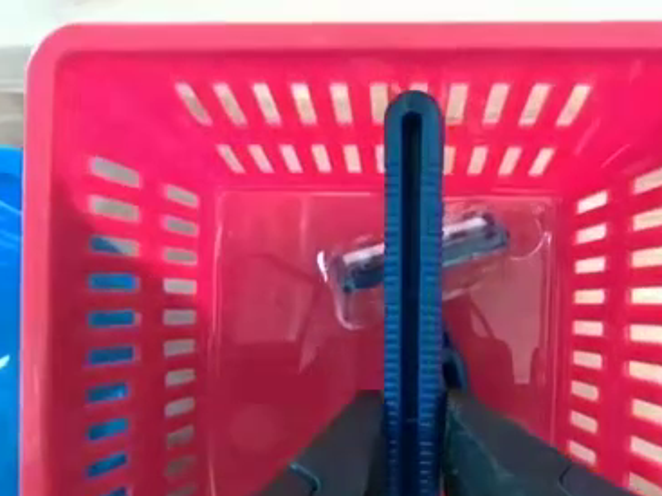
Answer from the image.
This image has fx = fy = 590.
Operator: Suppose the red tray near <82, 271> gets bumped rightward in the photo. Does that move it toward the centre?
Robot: yes
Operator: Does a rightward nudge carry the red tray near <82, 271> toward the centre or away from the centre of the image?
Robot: toward the centre
